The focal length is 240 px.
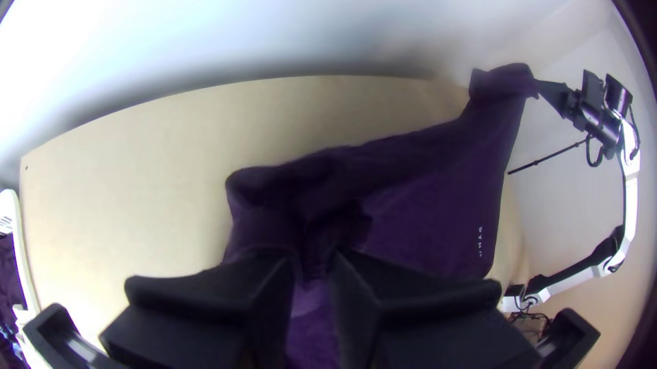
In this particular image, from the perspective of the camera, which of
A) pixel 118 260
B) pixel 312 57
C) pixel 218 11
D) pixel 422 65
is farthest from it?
pixel 422 65

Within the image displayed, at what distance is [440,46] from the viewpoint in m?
0.559

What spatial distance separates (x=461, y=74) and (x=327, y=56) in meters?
0.717

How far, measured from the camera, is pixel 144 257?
0.224m

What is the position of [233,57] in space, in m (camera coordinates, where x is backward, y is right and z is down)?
(-0.390, -0.151, -0.256)

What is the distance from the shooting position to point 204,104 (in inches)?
11.96

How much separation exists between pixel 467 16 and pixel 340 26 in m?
0.399

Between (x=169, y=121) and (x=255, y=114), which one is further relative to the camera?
(x=255, y=114)

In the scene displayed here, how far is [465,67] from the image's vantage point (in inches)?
29.27

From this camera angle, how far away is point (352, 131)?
38.6cm

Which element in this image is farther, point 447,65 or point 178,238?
point 447,65

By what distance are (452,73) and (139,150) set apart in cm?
105.8

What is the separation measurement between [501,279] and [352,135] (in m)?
0.583

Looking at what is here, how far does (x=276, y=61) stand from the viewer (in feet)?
1.482

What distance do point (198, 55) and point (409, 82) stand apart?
18.71 inches

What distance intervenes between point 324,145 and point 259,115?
4.25 inches

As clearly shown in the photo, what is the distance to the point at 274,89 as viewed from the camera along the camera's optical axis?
35.3 centimetres

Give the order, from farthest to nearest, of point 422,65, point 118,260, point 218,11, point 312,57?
point 422,65, point 312,57, point 218,11, point 118,260

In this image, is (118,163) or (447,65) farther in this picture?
(447,65)

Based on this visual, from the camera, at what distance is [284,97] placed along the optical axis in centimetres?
35.7

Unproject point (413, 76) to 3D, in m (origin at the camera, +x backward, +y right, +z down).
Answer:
(-0.716, 0.363, -0.403)

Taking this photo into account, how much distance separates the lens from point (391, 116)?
436 mm

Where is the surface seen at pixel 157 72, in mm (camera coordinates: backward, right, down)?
(-328, -284, -217)
